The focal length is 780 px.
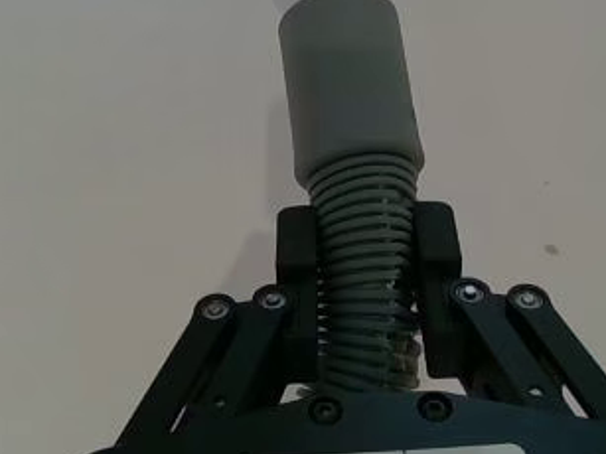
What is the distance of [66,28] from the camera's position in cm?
28.7

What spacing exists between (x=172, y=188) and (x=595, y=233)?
17.5 cm

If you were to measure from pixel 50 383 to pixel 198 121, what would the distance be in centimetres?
10.2

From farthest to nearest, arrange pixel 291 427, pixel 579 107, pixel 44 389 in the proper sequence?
pixel 579 107 → pixel 44 389 → pixel 291 427

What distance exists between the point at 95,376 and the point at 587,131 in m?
0.228

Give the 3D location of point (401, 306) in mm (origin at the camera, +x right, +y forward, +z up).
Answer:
(20, 162, -16)

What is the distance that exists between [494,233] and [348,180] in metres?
0.160

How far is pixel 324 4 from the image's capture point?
0.174 m

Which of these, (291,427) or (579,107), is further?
(579,107)

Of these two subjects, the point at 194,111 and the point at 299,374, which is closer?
the point at 299,374

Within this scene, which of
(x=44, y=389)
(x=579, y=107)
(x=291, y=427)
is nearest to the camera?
(x=291, y=427)

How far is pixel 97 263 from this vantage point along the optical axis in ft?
0.861

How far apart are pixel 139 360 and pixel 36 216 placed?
0.194 feet

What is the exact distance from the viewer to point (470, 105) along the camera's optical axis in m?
0.330

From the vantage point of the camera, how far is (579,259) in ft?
1.039

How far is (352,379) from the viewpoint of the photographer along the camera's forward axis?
15.8 cm

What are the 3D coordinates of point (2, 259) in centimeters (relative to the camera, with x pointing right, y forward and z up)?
(-9.7, 25.7, -1.0)

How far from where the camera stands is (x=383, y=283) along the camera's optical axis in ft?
0.533

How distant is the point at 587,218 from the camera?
0.324 metres

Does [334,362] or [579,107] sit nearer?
[334,362]

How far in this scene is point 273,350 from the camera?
14.7 centimetres

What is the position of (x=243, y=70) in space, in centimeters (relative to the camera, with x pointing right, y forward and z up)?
(-2.3, 29.5, 6.0)

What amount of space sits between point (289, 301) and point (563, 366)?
0.171 ft
